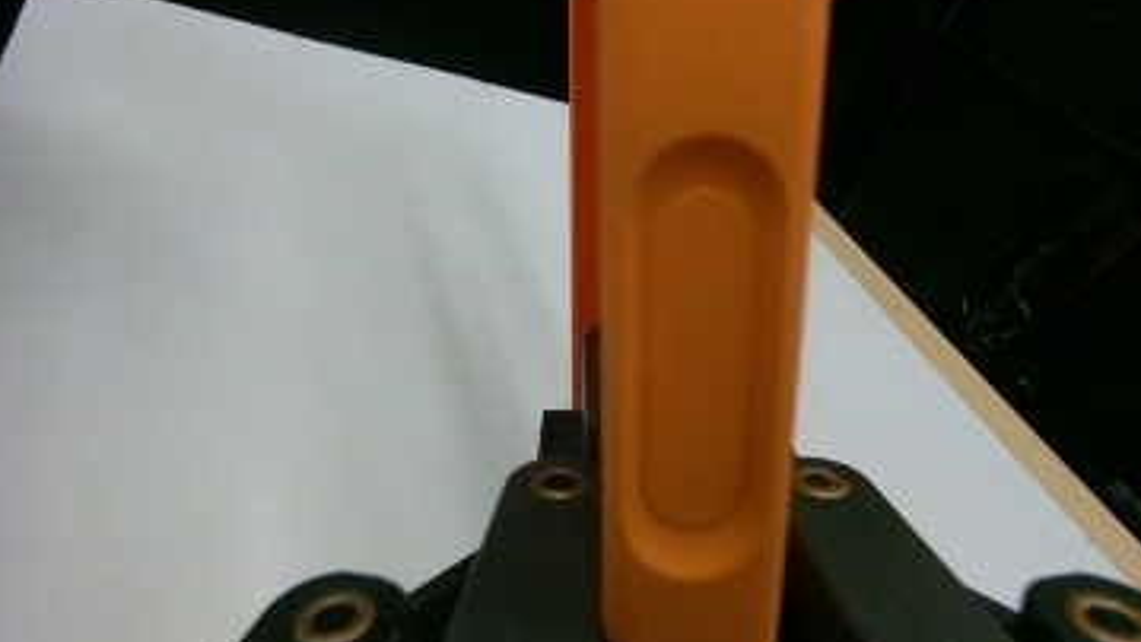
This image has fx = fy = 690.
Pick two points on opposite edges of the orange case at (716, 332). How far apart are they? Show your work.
Physical size ≈ 1.3 cm
Opposite edges: (601, 323), (800, 340)
Size in pixels = √((800 - 601)² + (340 - 323)²) = 200 px
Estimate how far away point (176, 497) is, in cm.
19.4
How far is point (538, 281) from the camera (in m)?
0.34
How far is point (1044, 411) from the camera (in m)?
1.71
